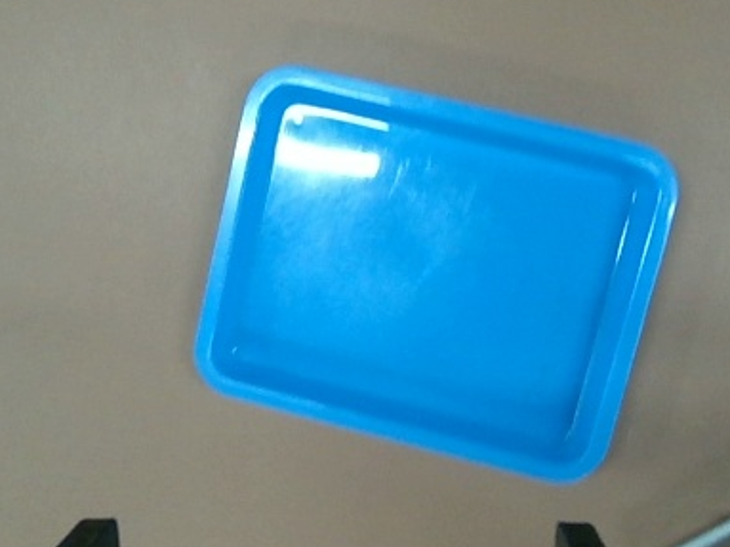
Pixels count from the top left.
[request] How far is the spot at <143, 288> from me, looking through this camera? Roughly is fine.
[reply] 24 in
[request] how far is the spot at <363, 479> from the spot at <143, 288> in real life
Roughly is fine.
[reply] 10 in
[request] Q: distance between the spot at <6, 134> and the spot at <178, 450>? Roughly is fine.
[reply] 12 in
[request] Depth of the spot at <363, 479> from the viewer? Roughly is fine.
[reply] 24 in
[request] How far away does the spot at <263, 115> sit from the point where this was shot? Roughly is fine.
[reply] 23 in
[request] Q: distance between the spot at <477, 311> and the spot at <21, 391>? Roughly is fine.
[reply] 16 in
